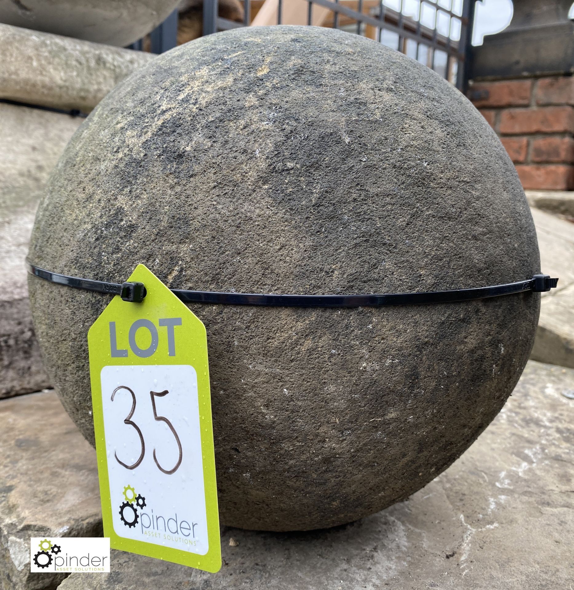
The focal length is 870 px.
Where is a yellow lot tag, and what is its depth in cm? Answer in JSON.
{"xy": [154, 427], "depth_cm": 44.6}
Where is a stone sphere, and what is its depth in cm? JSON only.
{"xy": [302, 225], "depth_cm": 43.6}
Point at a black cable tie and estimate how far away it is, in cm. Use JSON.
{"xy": [303, 302], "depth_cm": 43.2}
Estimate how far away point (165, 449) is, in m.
0.444
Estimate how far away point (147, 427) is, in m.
0.448
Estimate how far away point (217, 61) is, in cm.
48.2
